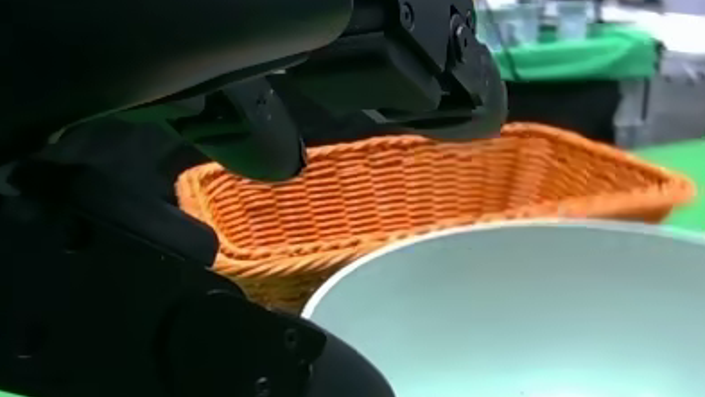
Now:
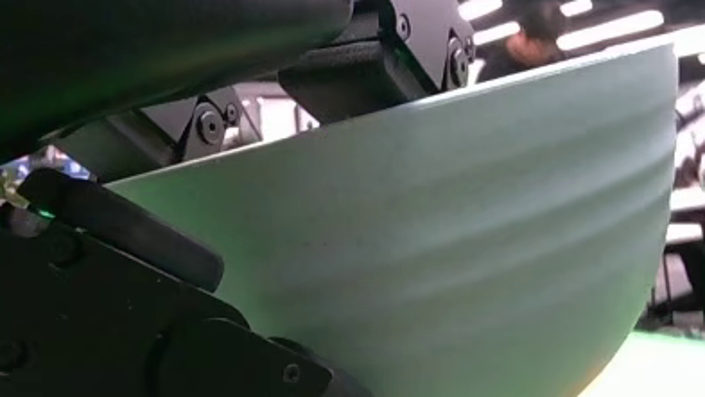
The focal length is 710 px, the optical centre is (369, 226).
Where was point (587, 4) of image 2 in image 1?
out of view
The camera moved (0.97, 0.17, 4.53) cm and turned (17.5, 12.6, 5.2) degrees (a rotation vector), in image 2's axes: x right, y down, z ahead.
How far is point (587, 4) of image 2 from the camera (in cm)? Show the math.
Match in image 1: out of view, so can't triangulate
Depth ~ 592.9 cm
